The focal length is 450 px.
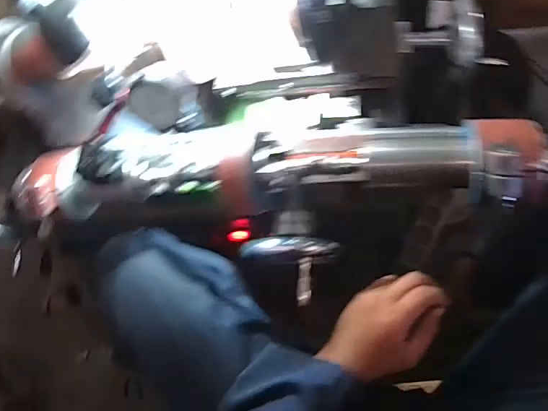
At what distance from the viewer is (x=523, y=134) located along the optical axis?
1.087 ft

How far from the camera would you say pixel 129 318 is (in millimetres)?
496

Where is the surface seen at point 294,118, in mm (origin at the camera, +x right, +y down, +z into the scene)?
(27, -120, 606)

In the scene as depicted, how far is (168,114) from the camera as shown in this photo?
1.198 ft

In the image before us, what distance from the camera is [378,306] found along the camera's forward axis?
1.363ft

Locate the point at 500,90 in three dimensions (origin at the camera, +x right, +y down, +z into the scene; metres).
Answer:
(0.459, -0.245, 0.812)

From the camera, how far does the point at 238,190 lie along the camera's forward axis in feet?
1.38

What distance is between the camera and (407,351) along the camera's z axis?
414mm

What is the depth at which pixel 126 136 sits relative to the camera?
0.54m

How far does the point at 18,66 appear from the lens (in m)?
0.53

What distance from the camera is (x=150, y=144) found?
541mm
